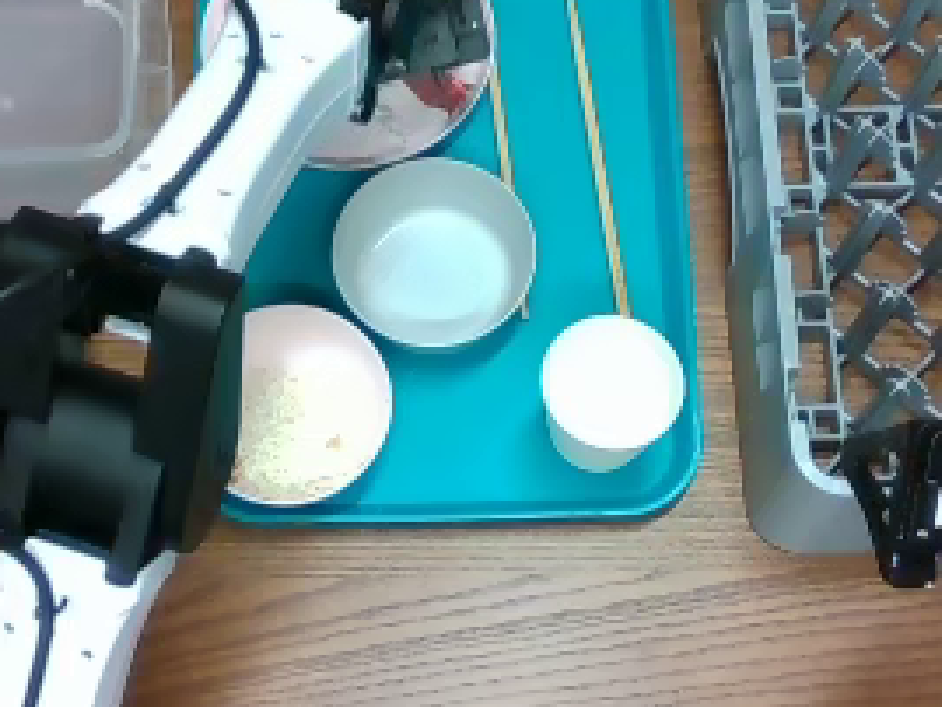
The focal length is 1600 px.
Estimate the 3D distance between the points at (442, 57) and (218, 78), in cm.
27.3
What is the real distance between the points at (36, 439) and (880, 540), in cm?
33.0
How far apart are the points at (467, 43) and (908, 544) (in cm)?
44.3
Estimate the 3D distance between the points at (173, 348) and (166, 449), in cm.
4.1
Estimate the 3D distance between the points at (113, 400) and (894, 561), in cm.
30.4
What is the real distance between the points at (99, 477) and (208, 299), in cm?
8.7
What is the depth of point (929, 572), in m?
0.612
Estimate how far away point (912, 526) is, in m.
0.597
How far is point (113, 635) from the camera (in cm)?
63.3
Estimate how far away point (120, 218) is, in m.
0.599
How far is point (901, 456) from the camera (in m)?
0.602
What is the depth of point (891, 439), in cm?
61.8
